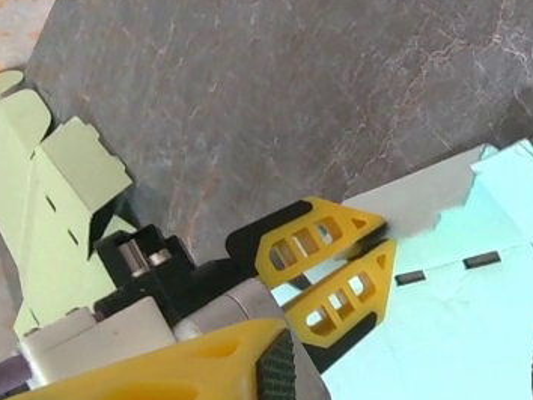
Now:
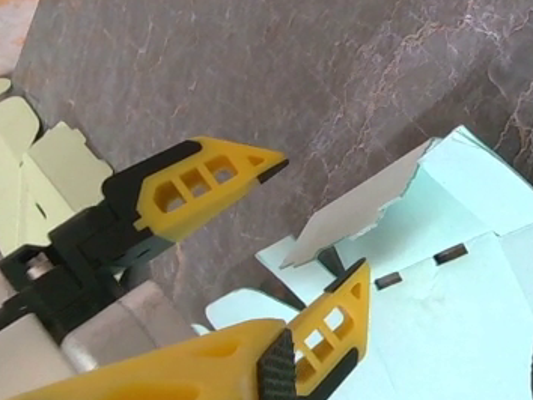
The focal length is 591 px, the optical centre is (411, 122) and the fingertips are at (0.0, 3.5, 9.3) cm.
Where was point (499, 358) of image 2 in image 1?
[513, 366]
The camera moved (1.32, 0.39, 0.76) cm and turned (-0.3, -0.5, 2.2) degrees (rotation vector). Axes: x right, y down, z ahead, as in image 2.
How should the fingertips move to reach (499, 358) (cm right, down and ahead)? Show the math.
Match in image 1: (513, 366)
Lens distortion: small
With the camera's turn undone = (513, 366) rotated by (0.3, 0.5, -2.2) degrees = (527, 359)
Parallax in x = 527 − 499 = 28 px
Pixels from centre = 527 − 411 = 116 px
Depth = (focal length × move right − pixels from centre × move ahead) ÷ parallax = (591 × 1.32 − 116 × 0.76) ÷ 28 = (780.12 − 88.16) ÷ 28 = 691.96 ÷ 28 = 24.7 cm
Right of the camera = (x − centre x) × depth ÷ focal length = (499 − 411) × 24.7 ÷ 591 = 3.7 cm
Down from the camera = (y − centre y) × depth ÷ focal length = (358 − 122) × 24.7 ÷ 591 = 9.9 cm
Offset = (right, down, depth) − fingertips = (3.7, 9.9, 24.7) − (0.0, 3.5, 9.3) = (3.7, 6.4, 15.4) cm
If I closed now, would that point be between the fingertips? no
